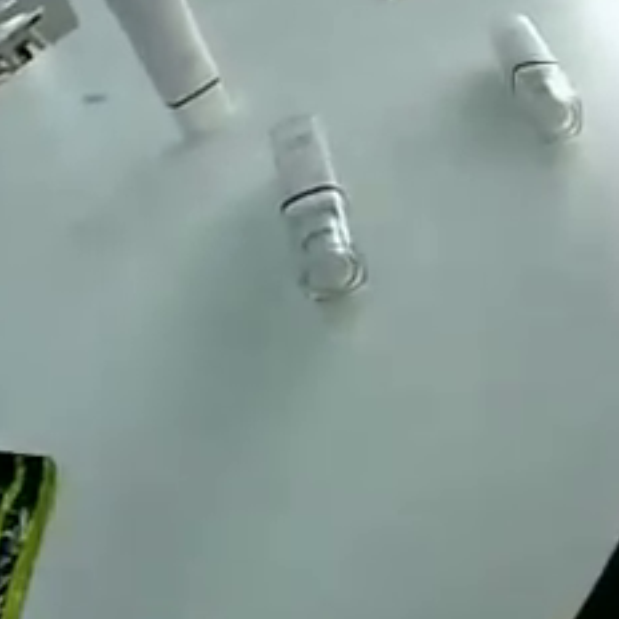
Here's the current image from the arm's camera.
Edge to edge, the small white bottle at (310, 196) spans 3 cm.
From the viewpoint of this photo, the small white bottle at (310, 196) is 24 cm away.
